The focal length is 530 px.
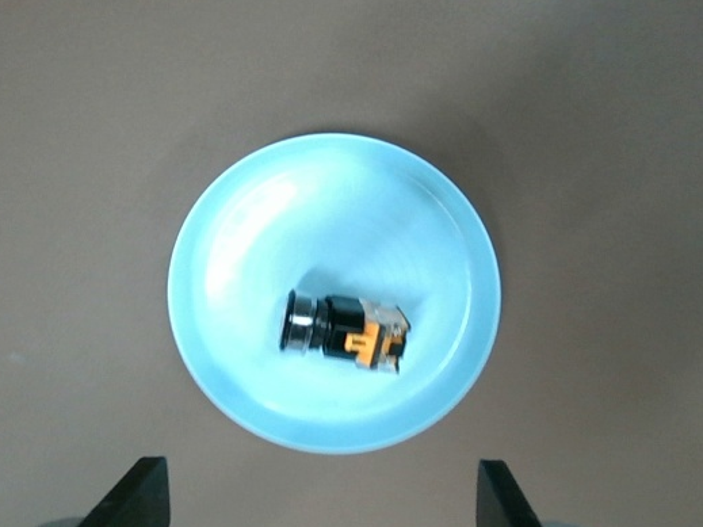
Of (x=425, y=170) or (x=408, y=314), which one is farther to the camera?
(x=408, y=314)

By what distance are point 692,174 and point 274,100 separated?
23.6 centimetres

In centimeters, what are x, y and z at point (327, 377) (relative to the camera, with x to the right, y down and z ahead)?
(-1.5, 6.9, 31.5)

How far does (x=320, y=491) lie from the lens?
13.38 inches

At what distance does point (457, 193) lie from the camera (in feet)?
0.92

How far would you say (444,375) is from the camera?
312 millimetres

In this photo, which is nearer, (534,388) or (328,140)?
(328,140)

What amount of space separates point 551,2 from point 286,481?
0.32m

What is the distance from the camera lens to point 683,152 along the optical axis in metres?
0.29

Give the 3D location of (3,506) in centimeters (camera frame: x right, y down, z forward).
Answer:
(-23.4, 16.3, 34.4)

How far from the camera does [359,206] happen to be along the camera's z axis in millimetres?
290

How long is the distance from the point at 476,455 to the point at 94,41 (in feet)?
1.08

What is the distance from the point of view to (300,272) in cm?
30.0

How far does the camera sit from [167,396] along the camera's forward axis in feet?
1.07

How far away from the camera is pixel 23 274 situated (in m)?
0.31

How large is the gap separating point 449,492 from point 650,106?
0.26 m

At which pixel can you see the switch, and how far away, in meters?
(344,332), 0.273 meters

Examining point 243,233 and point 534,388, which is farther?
point 534,388
